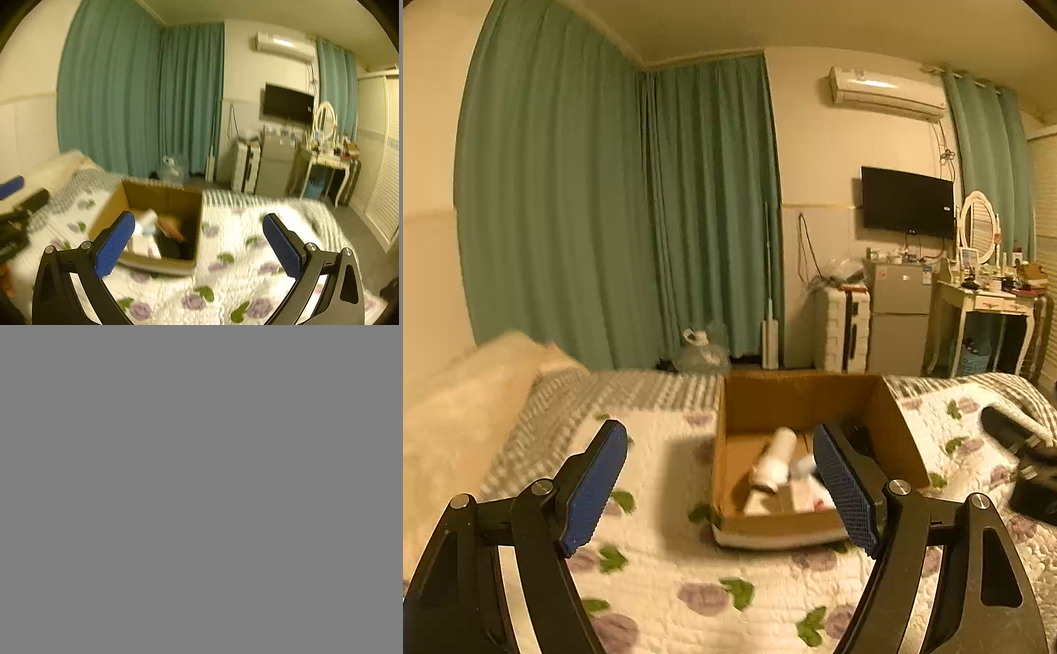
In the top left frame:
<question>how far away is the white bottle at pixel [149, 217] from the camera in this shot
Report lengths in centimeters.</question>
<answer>37.3 centimeters</answer>
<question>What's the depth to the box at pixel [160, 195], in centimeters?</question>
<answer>39.1 centimeters</answer>
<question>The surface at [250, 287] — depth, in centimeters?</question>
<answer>22.4 centimeters</answer>
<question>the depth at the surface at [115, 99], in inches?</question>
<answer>48.5 inches</answer>
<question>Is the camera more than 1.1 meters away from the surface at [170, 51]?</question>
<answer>yes</answer>
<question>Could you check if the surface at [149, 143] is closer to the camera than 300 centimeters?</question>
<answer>yes</answer>
